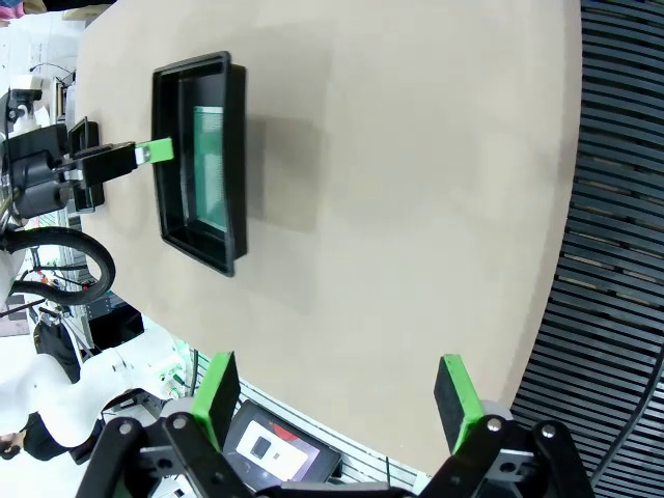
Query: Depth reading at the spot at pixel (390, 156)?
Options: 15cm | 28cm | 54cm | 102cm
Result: 28cm
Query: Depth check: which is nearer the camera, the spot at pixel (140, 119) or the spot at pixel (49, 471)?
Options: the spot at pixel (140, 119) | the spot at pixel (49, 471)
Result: the spot at pixel (140, 119)
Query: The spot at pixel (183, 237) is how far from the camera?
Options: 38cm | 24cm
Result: 38cm
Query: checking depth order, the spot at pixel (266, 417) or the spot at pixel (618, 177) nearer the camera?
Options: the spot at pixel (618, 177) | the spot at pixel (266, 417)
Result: the spot at pixel (618, 177)
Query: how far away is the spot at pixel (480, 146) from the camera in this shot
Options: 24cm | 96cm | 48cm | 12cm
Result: 24cm
